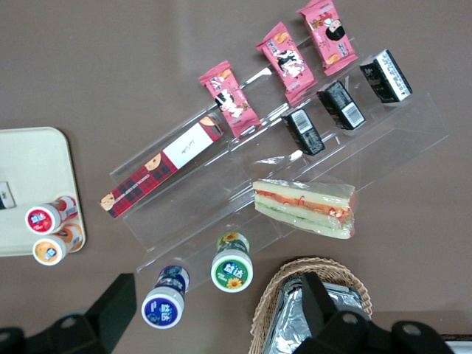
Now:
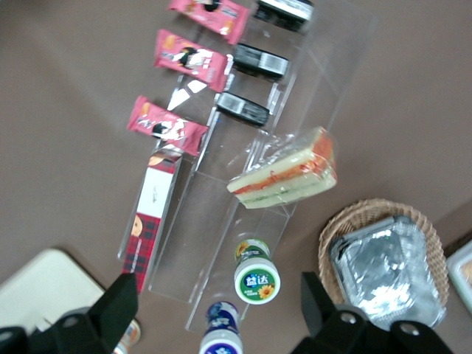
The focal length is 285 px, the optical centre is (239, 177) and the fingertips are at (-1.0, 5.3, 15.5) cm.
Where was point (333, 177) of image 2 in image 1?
[350, 232]
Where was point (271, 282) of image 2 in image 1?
[243, 279]
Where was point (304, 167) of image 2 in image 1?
[333, 210]
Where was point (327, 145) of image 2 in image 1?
[354, 204]
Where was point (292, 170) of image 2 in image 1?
[321, 206]
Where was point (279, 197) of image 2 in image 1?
[293, 218]
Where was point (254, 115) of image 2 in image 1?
[311, 142]
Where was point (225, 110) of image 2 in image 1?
[292, 123]
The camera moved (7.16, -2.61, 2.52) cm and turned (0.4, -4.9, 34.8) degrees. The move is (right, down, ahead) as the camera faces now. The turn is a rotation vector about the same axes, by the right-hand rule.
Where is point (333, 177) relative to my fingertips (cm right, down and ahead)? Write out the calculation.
In image 1: (350, 232)
Lens distortion: small
With the camera's turn undone = (350, 232) rotated by (-0.4, 4.9, -34.8) degrees = (391, 153)
Shift in x = 391 - 333 = 58 px
Pixels from centre = 391 - 239 = 152 px
Depth = (focal length * move right - pixels from centre * move ahead) / shift = (285 * 7.16 - 152 * 2.52) / 58 = (2040.6 - 383.04) / 58 = 1657.56 / 58 = 28.6 cm
Right of the camera = (x - centre x) * depth / focal length = (333 - 239) * 28.6 / 285 = 9.4 cm
Down from the camera = (y - centre y) * depth / focal length = (177 - 177) * 28.6 / 285 = 0.0 cm
Offset = (right, down, depth) - fingertips = (9.4, 0.0, 28.6) - (-1.0, 5.3, 15.5) = (10.4, -5.3, 13.1) cm
Between the fingers? no
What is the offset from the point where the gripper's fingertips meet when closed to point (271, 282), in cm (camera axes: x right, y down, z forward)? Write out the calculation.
In image 1: (243, 279)
Lens distortion: small
With the camera's turn undone = (243, 279) rotated by (-0.4, 4.9, -34.8) degrees = (325, 254)
Shift in x = 325 - 271 = 54 px
Pixels from centre = 325 - 239 = 86 px
Depth = (focal length * move right - pixels from centre * move ahead) / shift = (285 * 7.16 - 86 * 2.52) / 54 = (2040.6 - 216.72) / 54 = 1823.88 / 54 = 33.8 cm
Right of the camera = (x - centre x) * depth / focal length = (271 - 239) * 33.8 / 285 = 3.8 cm
Down from the camera = (y - centre y) * depth / focal length = (282 - 177) * 33.8 / 285 = 12.5 cm
Offset = (right, down, depth) - fingertips = (3.8, 12.5, 33.8) - (-1.0, 5.3, 15.5) = (4.8, 7.2, 18.3) cm
Between the fingers? no
